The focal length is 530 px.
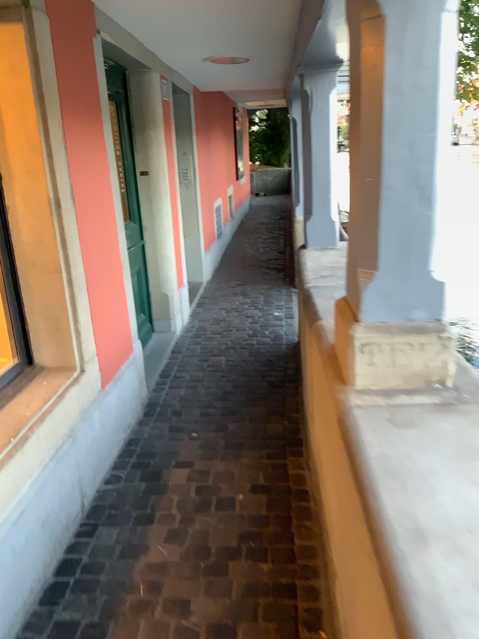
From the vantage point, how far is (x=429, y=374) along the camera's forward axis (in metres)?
1.48

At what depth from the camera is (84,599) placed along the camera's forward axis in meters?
1.73

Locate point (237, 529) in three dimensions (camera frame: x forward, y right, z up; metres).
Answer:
(2.02, -0.01, -0.82)

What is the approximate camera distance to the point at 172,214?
441 centimetres

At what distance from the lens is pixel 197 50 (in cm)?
362

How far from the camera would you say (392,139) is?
1351 millimetres

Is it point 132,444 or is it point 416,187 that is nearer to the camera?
point 416,187

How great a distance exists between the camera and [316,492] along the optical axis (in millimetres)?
1708

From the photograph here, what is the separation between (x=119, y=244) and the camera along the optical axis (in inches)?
114

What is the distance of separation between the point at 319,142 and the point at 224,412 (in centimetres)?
185

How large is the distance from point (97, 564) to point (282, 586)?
2.14 ft

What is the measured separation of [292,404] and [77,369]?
1296 millimetres

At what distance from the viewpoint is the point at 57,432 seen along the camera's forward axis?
1979 millimetres

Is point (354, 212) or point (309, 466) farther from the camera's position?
point (309, 466)

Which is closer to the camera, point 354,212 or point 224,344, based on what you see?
point 354,212

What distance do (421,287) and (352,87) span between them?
55cm

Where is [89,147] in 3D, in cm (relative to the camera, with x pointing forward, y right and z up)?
(243, -68, 75)

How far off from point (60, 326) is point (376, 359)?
1.34 meters

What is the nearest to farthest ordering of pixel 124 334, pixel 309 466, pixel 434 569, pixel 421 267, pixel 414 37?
1. pixel 434 569
2. pixel 414 37
3. pixel 421 267
4. pixel 309 466
5. pixel 124 334

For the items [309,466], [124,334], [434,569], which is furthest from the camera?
[124,334]

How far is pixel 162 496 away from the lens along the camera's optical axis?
88.1 inches

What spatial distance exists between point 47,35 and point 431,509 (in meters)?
2.00

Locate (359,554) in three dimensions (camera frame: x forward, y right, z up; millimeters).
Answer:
(1335, 303, -606)
